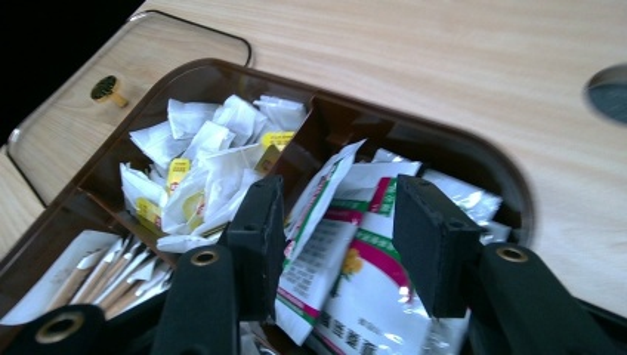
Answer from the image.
What depth does the camera see pixel x=506, y=213 at in cm? Answer in JSON.
Answer: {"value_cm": 14.5}
If you stretched a string from pixel x=284, y=107 straight to pixel x=420, y=18, how long would it be in cm? Answer in JSON.
Answer: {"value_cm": 16.1}
From where this photo was taken, how far away is pixel x=284, y=107 in cm? Answer in JSON.
Answer: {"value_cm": 21.2}
What's the distance from my viewpoint to pixel x=364, y=215 in cm? Answer in JSON.
Answer: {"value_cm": 16.7}
Looking at this photo, what's the depth of pixel x=420, y=18 in cm? Answer in JSON.
Answer: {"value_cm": 27.9}
Quick check: how far is pixel x=119, y=305 from pixel x=444, y=326 in cm? Answer in JSON.
Answer: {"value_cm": 17.3}
